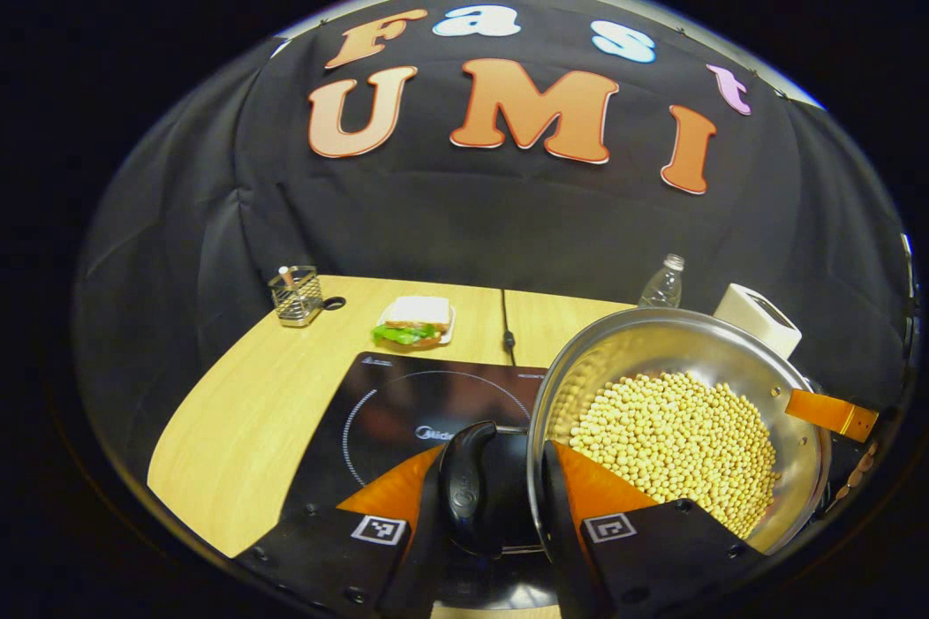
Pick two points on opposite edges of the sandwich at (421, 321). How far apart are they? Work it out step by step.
True size ≈ 11.2 cm
Opposite edges: (385, 320), (449, 323)
Size in pixels = √((449 − 385)² + (323 − 320)²) = 64 px
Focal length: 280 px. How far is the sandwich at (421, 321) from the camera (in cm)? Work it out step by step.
Depth = focal length × true size / size in pixels = 280 × 11.2 / 64 = 49.0 cm
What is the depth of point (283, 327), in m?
0.474
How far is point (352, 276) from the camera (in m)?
0.755
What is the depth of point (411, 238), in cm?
66.8
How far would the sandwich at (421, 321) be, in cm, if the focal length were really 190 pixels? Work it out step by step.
Depth = focal length × true size / size in pixels = 190 × 11.2 / 64 = 33.2 cm
